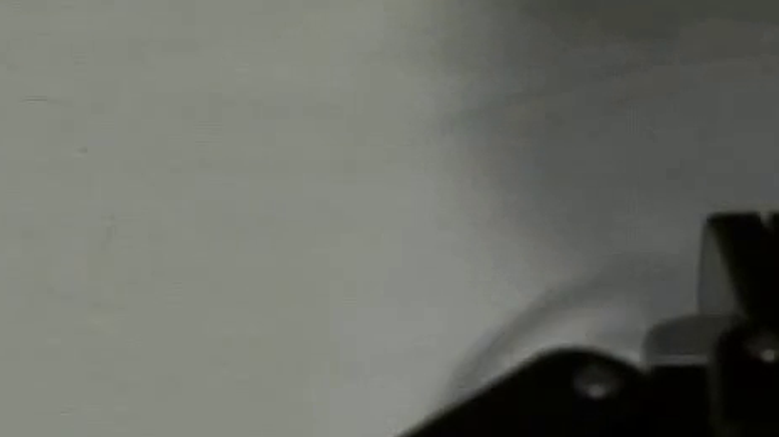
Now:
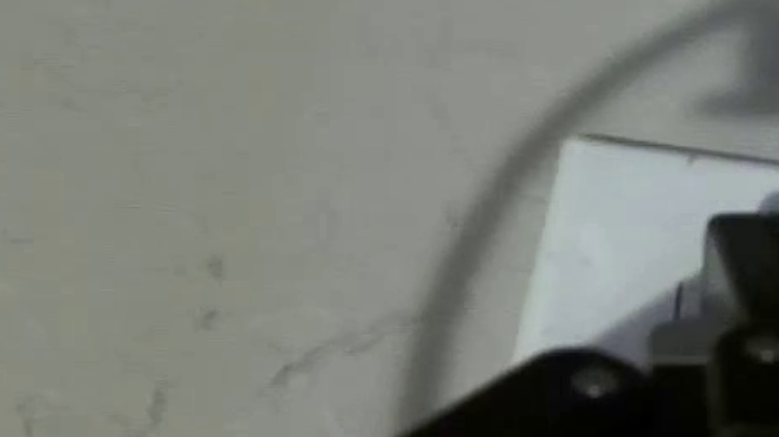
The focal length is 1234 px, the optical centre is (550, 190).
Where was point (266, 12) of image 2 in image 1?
[253, 408]
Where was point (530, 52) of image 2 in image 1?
out of view
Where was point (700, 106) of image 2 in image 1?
out of view
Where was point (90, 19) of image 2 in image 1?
[100, 413]
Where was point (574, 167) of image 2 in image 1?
out of view
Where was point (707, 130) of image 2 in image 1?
out of view
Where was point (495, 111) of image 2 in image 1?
out of view
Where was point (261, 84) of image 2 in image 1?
out of view
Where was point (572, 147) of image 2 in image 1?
out of view
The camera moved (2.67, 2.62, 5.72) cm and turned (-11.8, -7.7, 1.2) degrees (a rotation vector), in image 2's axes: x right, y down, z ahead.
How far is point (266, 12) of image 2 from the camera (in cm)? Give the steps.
In image 1: (253, 408)
Lens distortion: small
With the camera's turn undone = (253, 408) rotated by (11.8, 7.7, -1.2) degrees = (429, 154)
Shift in x = 429 − 266 = 163 px
Pixels from centre = 429 − 550 = -121 px
Depth = (focal length × move right − pixels from centre × move ahead) / shift = (1234 × 2.67 − (-121) × 5.72) / 163 = (3294.78 − (-692.12)) / 163 = 3986.9 / 163 = 24.5 cm
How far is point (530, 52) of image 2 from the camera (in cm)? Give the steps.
In image 1: out of view, so can't triangulate
Estimated depth ≈ 23.7 cm
